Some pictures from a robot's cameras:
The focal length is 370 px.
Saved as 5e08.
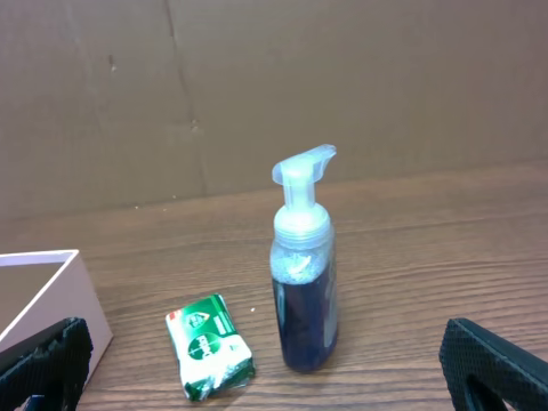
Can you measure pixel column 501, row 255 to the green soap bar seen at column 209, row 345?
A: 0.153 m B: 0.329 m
B
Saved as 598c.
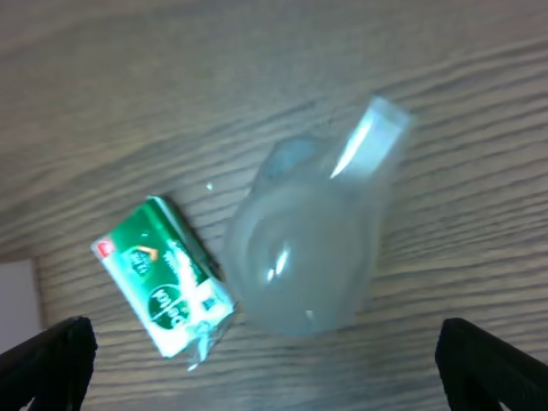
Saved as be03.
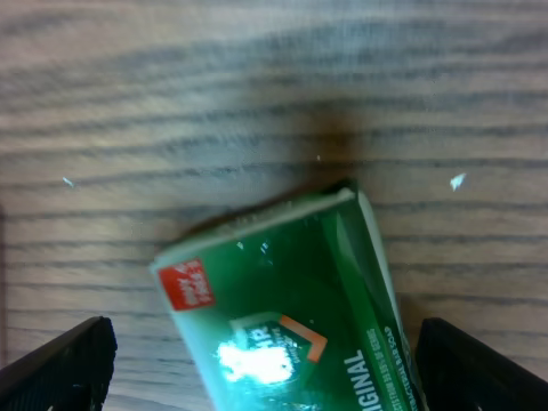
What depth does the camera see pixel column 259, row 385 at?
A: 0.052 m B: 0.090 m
B
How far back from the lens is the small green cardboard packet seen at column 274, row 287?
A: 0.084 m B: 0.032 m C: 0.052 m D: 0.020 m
A
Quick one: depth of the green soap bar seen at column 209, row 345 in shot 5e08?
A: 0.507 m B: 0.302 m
B
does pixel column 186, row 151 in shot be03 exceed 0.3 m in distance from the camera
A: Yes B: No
B
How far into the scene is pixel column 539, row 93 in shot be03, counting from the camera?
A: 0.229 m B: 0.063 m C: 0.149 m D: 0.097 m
D
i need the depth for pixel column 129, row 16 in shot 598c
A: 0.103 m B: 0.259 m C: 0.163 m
B
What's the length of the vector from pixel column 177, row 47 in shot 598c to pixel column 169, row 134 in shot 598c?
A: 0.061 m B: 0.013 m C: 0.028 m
A
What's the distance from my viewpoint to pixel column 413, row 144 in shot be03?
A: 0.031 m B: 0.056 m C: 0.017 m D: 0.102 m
D
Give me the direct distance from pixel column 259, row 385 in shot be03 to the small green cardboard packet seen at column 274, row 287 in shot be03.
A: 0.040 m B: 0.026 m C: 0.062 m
B
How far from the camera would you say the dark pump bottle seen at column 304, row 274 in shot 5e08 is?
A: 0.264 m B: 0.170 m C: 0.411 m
A
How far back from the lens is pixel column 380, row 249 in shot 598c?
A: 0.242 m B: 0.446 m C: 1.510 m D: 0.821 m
A
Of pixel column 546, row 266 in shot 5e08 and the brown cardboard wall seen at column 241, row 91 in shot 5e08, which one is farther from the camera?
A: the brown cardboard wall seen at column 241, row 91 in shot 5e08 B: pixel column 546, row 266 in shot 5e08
A
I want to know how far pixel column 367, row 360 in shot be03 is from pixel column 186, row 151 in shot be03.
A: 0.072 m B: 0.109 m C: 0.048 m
A
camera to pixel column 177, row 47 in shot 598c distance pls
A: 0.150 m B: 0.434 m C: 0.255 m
C
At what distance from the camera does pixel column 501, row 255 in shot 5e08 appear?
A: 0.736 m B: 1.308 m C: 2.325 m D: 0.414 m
D
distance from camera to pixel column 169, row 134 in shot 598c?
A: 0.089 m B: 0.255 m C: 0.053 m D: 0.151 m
B
